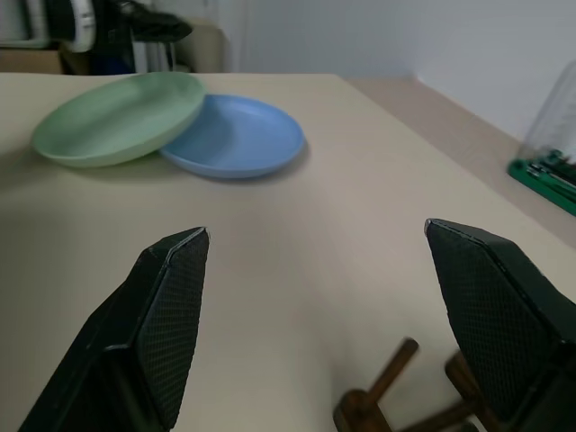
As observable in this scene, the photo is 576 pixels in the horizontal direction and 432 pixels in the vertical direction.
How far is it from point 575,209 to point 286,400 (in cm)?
45.3

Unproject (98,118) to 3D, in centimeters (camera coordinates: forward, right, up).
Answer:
(43.3, -22.7, 12.0)

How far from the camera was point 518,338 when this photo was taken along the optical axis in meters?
0.06

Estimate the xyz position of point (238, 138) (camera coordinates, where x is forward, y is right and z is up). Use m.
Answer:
(0.449, -0.057, 0.098)

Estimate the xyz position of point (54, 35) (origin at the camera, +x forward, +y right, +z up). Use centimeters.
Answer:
(30.6, -19.9, 15.7)

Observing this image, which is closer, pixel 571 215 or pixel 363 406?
pixel 363 406

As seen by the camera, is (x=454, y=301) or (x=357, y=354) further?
(x=357, y=354)

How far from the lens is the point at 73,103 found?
42.4 centimetres

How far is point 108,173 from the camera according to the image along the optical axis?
14.39 inches

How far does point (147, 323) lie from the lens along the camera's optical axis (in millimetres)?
61

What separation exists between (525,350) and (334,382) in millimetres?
192

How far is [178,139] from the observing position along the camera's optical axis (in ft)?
1.36

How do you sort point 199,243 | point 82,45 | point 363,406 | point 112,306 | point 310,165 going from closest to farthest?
point 112,306
point 199,243
point 363,406
point 82,45
point 310,165

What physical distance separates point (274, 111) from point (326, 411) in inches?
14.98

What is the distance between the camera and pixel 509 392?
6.6 centimetres

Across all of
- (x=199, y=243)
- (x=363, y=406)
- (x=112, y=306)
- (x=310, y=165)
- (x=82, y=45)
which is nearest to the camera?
(x=112, y=306)

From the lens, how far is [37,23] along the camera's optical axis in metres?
0.29

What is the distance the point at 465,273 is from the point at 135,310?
0.07m

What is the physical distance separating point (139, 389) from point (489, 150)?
0.62 metres

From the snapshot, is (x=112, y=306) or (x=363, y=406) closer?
(x=112, y=306)

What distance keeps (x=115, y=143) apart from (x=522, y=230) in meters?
0.47

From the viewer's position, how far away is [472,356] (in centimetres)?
7.8

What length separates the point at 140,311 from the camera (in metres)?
0.06
